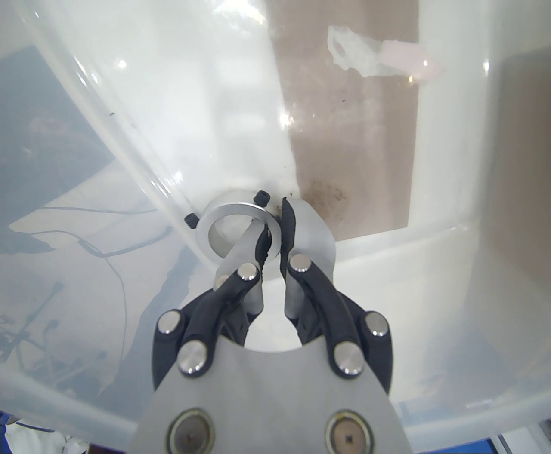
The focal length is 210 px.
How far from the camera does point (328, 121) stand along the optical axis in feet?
0.308

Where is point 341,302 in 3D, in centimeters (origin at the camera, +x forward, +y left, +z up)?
(7.2, -2.4, -3.0)

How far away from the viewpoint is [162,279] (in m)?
0.155

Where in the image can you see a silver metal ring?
(215,217)

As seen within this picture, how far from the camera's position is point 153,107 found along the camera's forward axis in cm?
9.1

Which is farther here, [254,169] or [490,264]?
[490,264]

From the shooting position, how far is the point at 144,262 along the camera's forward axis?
146 mm

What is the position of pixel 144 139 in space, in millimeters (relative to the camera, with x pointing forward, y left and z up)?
(99, 64, 39)

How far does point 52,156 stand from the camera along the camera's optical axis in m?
0.099

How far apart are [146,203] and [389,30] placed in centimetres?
14.2

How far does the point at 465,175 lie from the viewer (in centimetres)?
10.9

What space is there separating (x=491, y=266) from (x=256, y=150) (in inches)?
7.02

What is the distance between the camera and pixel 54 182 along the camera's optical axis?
10.9 centimetres

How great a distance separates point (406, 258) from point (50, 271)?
0.279 metres

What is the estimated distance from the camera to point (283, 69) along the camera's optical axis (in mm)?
83

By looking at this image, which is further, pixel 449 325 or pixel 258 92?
pixel 449 325

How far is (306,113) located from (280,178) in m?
0.034

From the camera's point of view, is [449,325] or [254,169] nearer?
[254,169]
